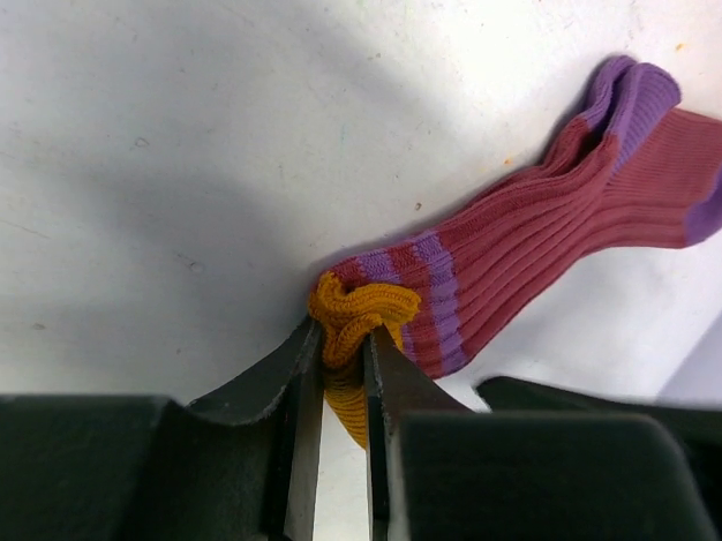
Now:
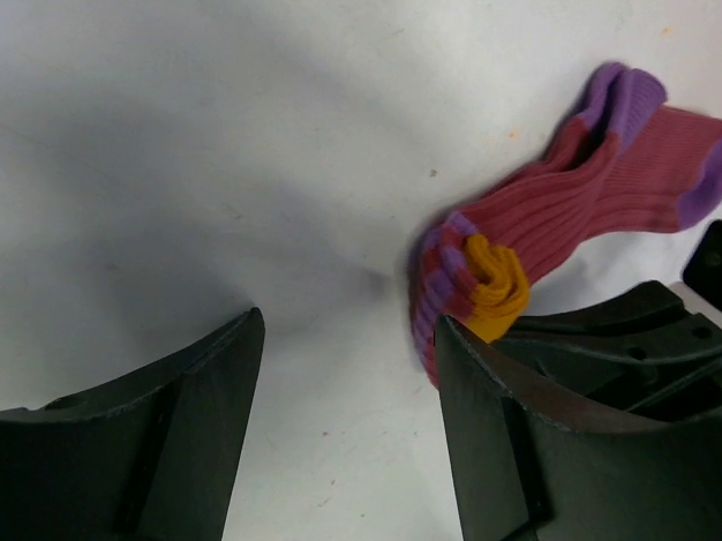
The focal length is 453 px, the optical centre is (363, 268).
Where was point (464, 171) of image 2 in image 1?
[450, 178]
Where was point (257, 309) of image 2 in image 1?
moved
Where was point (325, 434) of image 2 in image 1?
hidden
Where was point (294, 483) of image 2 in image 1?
hidden
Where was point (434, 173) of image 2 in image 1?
[415, 182]
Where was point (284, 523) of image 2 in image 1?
out of view
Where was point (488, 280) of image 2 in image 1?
moved
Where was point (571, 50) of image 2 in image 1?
[574, 41]
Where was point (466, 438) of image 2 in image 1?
on the gripper
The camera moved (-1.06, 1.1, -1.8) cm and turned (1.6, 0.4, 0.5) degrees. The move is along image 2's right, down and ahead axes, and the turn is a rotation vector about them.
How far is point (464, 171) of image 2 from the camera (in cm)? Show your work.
Same point in image 1: (450, 178)
Lens distortion: small
With the camera's turn undone = (450, 178) rotated by (-1.6, -0.4, -0.5) degrees = (446, 190)
Parallax in y = 190 − 171 = 19 px
Pixels from centre = 190 − 268 = -78 px
Depth = (focal length × move down − pixels from centre × move ahead) / parallax = (453 × 1.1 − (-78) × (-1.8)) / 19 = (498.3 − 140.4) / 19 = 357.9 / 19 = 18.8 cm
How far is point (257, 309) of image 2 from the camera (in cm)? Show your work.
Same point in image 1: it moved, so can't triangulate
Depth ≈ 14.8 cm
